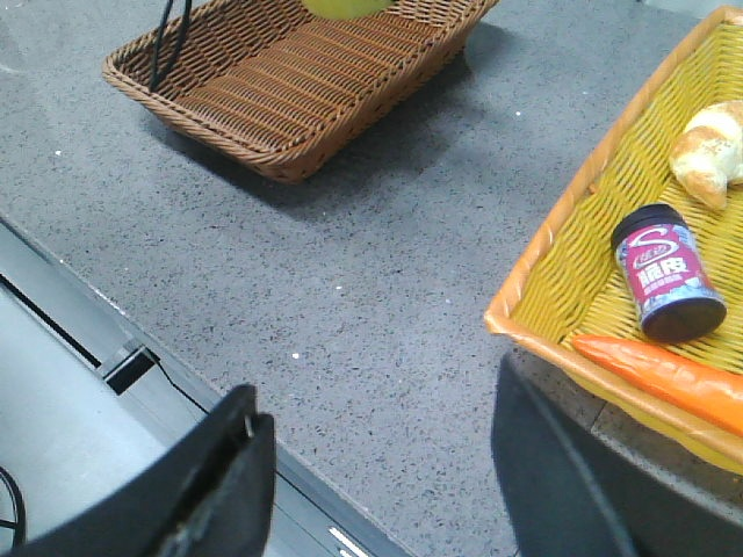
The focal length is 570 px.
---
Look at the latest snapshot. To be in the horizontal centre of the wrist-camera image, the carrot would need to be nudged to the left.
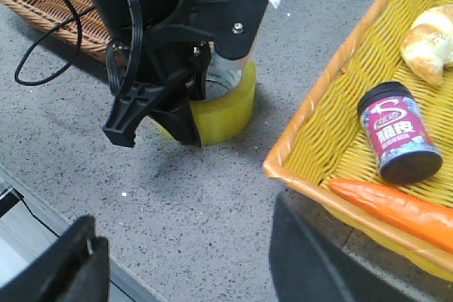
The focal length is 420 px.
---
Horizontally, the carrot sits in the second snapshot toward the right.
